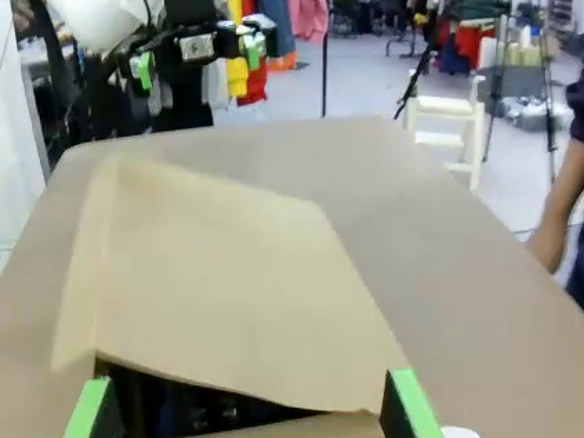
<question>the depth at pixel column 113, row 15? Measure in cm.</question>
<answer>Pixel column 113, row 15 sits about 53.6 centimetres away.</answer>
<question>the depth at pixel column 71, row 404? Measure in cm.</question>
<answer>Pixel column 71, row 404 sits about 34.7 centimetres away.</answer>
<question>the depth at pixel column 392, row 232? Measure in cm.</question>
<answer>Pixel column 392, row 232 sits about 56.2 centimetres away.</answer>
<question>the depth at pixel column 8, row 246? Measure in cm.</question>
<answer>Pixel column 8, row 246 sits about 79.2 centimetres away.</answer>
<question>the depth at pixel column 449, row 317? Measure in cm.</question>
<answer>Pixel column 449, row 317 sits about 43.5 centimetres away.</answer>
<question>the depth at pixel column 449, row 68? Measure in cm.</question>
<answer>Pixel column 449, row 68 sits about 433.0 centimetres away.</answer>
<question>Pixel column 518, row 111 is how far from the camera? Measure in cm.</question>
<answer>347.8 centimetres, roughly.</answer>
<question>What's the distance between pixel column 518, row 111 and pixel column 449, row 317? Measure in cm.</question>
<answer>About 354.5 centimetres apart.</answer>
